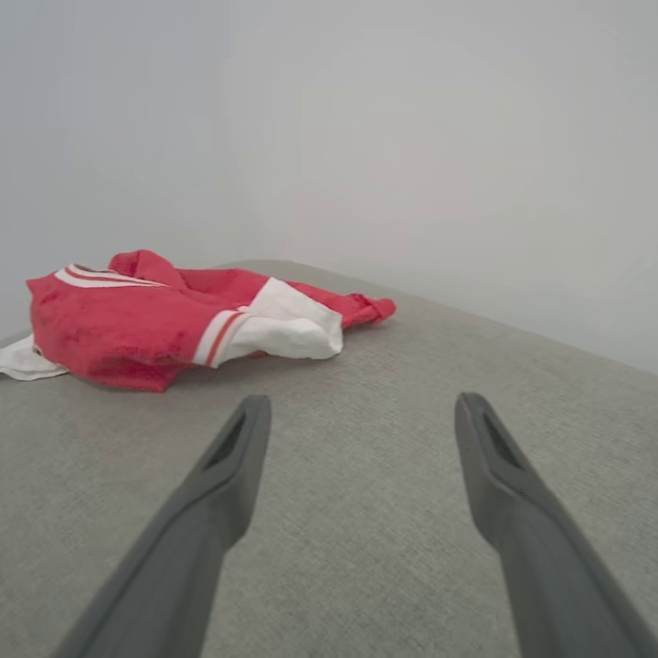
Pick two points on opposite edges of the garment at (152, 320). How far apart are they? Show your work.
Real span ≈ 23.1 cm
Edges: (31, 306), (342, 343)
Span in the image = √((342 - 31)² + (343 - 306)²) = 313 px
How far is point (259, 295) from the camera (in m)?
0.337
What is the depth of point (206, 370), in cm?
33.4
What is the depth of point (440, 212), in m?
0.535
